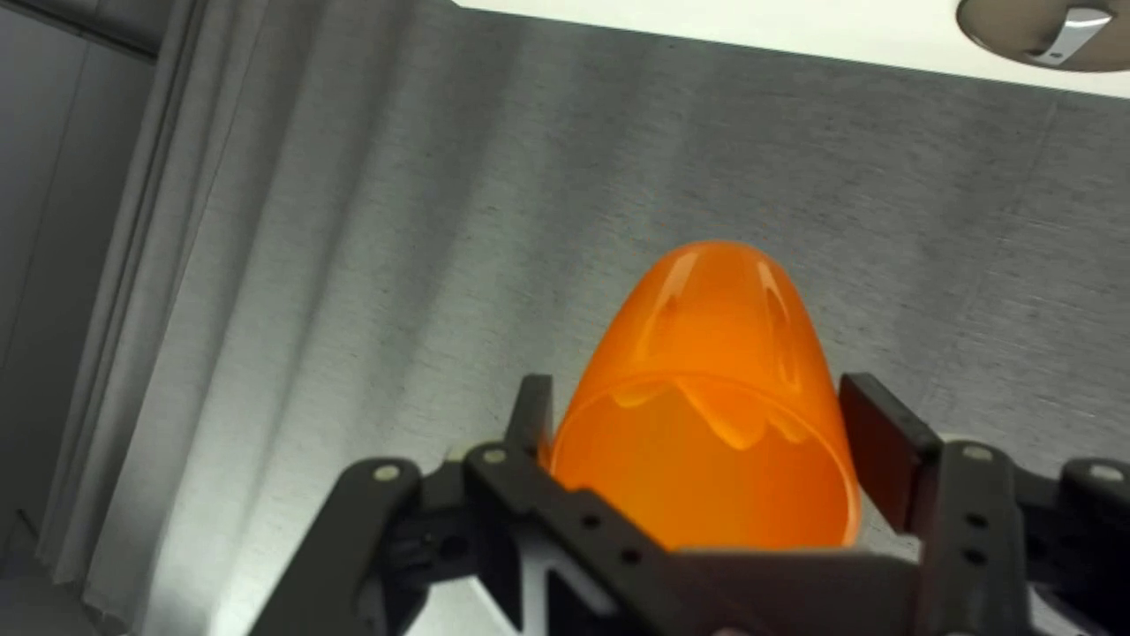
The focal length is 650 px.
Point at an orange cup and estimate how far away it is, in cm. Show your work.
Position in the image: (711, 319)
Edge pixels: (573, 396), (834, 394)
Size in pixels = sqrt((834 - 573)^2 + (396 - 394)^2) = 261 px
Actual size ≈ 6.0 cm
Depth = focal length * actual size / size in pixels = 650 * 6.0 / 261 = 14.9 cm
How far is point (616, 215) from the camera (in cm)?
111.7
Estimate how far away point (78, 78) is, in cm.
188.4
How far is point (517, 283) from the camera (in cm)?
122.2
